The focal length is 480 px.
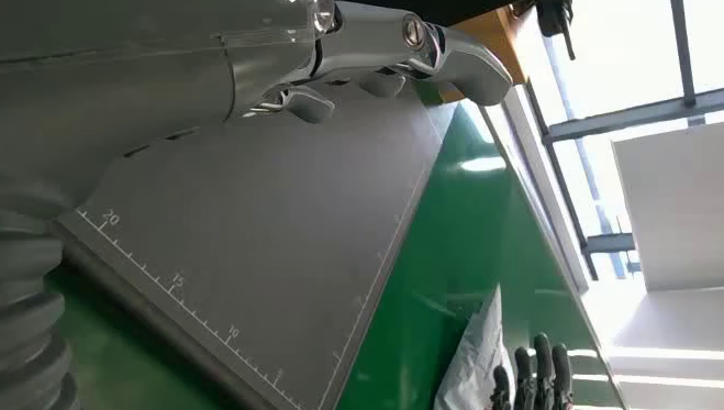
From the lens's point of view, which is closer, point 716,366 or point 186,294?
point 186,294

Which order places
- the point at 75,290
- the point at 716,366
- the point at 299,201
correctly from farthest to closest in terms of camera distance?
the point at 716,366 > the point at 299,201 > the point at 75,290

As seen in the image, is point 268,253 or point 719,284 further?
point 719,284

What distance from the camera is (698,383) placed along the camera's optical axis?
2537 mm

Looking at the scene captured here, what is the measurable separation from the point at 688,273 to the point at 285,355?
3.235 meters

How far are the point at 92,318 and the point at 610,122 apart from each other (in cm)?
303.1

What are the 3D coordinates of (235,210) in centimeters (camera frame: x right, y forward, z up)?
(-7.7, 29.5, -0.3)

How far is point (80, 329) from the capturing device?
0.233 metres

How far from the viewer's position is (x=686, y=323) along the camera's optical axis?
8.990 feet

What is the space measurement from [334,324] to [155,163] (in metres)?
0.170

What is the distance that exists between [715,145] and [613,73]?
25.43 inches

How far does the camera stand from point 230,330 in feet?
0.905

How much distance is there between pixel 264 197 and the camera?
0.316 m

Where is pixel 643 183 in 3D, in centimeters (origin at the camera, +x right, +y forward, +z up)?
(160.9, 261.4, 12.6)

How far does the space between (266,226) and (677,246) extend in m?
3.117

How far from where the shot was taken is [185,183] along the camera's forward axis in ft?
0.881

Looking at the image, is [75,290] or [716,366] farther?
[716,366]

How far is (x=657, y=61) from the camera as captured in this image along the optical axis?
2416 mm

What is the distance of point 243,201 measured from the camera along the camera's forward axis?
0.300 meters

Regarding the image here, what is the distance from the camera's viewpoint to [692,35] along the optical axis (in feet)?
7.361

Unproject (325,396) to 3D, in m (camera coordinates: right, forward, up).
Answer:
(-0.025, 0.330, -0.133)

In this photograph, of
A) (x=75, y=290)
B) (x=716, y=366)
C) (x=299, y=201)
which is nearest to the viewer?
(x=75, y=290)

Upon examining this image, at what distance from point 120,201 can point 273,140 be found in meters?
0.119
